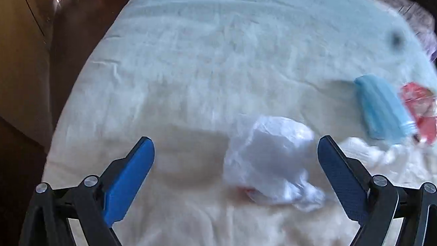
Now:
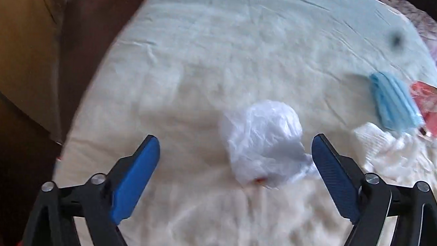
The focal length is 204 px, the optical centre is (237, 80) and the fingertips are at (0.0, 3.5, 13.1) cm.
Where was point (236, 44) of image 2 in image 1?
[202, 57]
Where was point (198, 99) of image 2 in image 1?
[161, 119]
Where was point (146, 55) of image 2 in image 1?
[112, 75]
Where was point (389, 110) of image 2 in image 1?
[376, 119]
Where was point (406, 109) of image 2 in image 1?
[395, 118]
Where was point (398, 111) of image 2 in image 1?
[386, 120]
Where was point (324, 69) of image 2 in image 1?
[301, 77]
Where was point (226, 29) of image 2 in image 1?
[193, 41]
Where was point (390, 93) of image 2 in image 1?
[377, 100]
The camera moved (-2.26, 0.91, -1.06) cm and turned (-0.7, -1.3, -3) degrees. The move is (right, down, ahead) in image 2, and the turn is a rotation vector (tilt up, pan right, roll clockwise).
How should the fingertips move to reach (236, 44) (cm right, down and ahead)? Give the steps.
Same point in image 1: (202, 57)
Lens distortion: small
Corrected for the turn = (202, 57) rotated by (0.7, 1.3, 3) degrees = (208, 53)
Parallax in x = 208 − 236 = -28 px
Pixels from centre = 208 − 237 = -29 px
Depth = (focal length × move right − pixels from centre × move ahead) ÷ parallax = (204 × (-2.26) − (-29) × (-1.06)) ÷ (-28) = (-461.04 − 30.74) ÷ (-28) = -491.78 ÷ (-28) = 17.6 cm
Right of the camera = (x − centre x) × depth ÷ focal length = (236 − 237) × 17.6 ÷ 204 = -0.1 cm
Down from the camera = (y − centre y) × depth ÷ focal length = (44 − 80) × 17.6 ÷ 204 = -3.1 cm
From the fingertips = (right, down, depth) − fingertips = (-0.1, -3.1, 17.6) − (0.0, 3.5, 13.1) = (-0.1, -6.6, 4.5) cm
Between the fingers? no
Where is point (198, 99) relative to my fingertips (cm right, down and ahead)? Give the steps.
Same point in image 1: (161, 119)
Lens distortion: too large to triangulate
Estimated depth ≈ 14.1 cm
Right of the camera = (x − centre x) × depth ÷ focal length = (198 − 237) × 14.1 ÷ 204 = -2.7 cm
Down from the camera = (y − centre y) × depth ÷ focal length = (99 − 80) × 14.1 ÷ 204 = 1.3 cm
From the fingertips = (right, down, depth) − fingertips = (-2.7, 1.3, 14.1) − (0.0, 3.5, 13.1) = (-2.7, -2.2, 1.0) cm
Between the fingers? no
